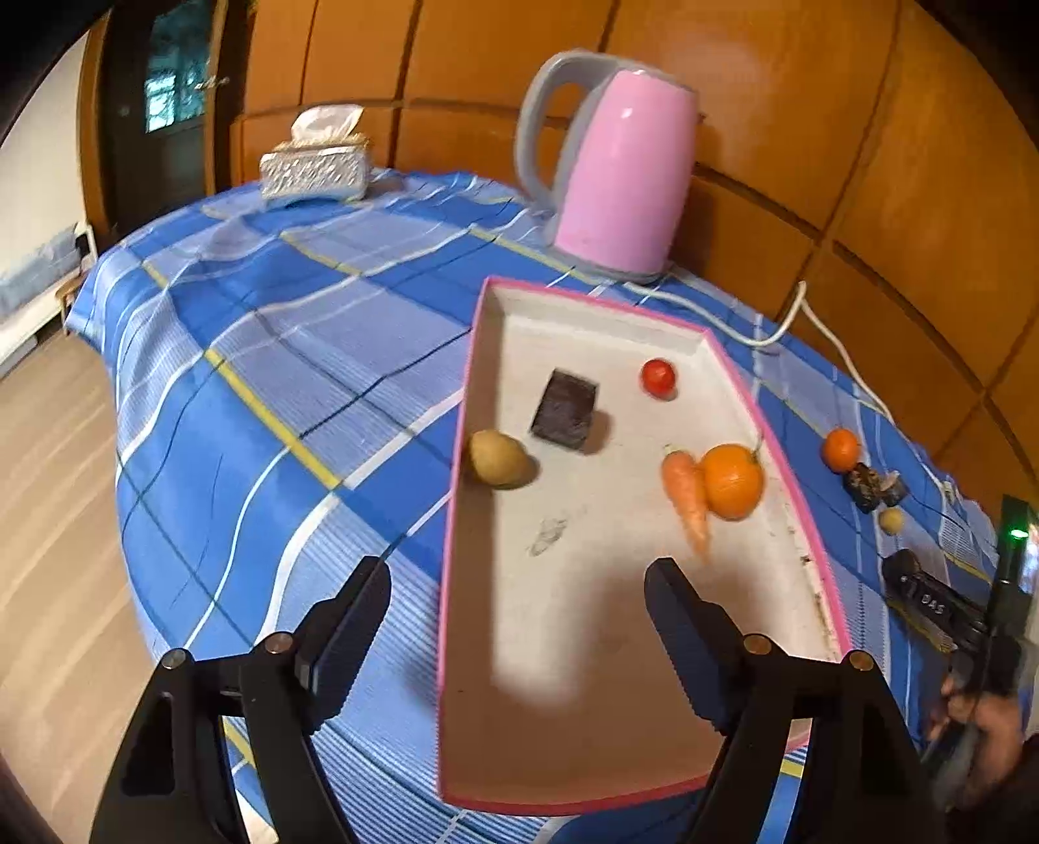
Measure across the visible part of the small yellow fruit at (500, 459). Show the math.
True span: about 2.3 cm
Edge pixels: (500, 432), (500, 486)
Span in pixels = 486 - 432 = 54 px
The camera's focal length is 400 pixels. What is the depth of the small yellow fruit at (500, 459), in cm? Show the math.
Distance = focal length * true span / span in pixels = 400 * 2.3 / 54 = 17.0 cm
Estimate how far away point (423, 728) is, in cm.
12.9
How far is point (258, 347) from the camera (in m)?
0.217
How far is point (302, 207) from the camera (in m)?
0.439
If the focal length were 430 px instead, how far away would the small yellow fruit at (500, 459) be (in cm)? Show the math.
Distance = focal length * true span / span in pixels = 430 * 2.3 / 54 = 18.3 cm
